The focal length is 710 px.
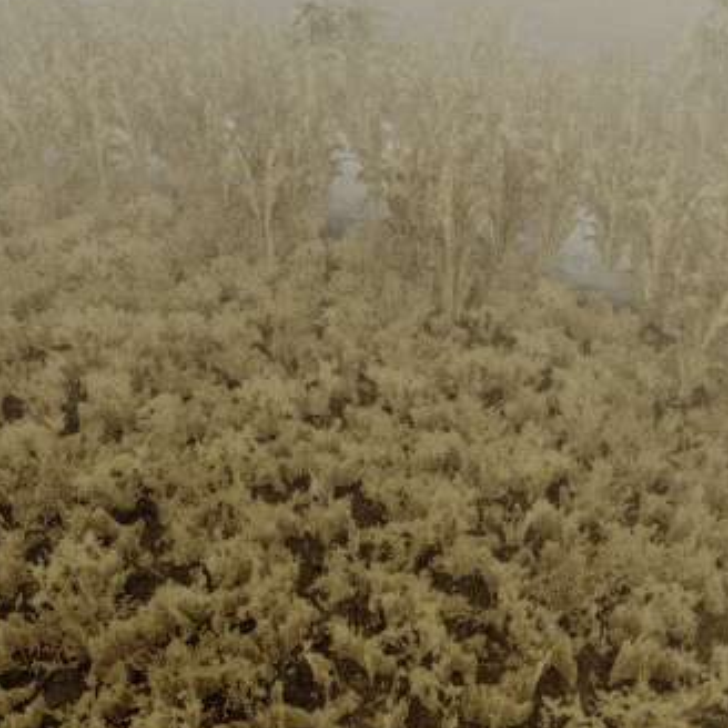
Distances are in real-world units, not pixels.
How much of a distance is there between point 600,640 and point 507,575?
32.2 inches

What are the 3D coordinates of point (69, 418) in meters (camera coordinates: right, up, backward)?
(-2.93, -0.54, -7.29)

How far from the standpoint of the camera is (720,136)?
10.7 m

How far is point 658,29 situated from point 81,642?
19.1 meters

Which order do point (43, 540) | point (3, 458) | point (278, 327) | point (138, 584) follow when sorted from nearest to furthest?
point (138, 584) < point (43, 540) < point (3, 458) < point (278, 327)

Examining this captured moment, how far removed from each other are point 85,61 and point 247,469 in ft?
32.3

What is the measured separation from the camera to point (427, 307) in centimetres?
808

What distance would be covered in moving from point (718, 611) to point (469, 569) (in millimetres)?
1881

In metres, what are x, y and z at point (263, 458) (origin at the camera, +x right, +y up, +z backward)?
(-0.85, -0.81, -6.15)

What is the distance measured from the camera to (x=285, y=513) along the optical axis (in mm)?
5878

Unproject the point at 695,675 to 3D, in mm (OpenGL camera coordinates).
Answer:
(2183, -2041, -4551)

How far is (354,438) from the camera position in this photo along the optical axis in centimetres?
644

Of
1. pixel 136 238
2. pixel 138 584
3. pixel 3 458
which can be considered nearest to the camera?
pixel 138 584

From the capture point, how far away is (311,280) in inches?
346

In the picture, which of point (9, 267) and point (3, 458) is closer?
point (3, 458)

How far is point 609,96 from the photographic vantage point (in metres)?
13.0

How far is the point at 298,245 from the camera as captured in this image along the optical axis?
31.3 feet

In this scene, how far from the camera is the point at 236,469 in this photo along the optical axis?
6.17 meters

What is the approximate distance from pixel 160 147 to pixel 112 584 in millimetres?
8157

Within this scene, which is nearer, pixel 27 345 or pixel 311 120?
pixel 27 345

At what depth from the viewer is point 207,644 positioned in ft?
15.7

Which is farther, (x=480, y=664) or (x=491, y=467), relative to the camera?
(x=491, y=467)

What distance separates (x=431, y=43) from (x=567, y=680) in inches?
501
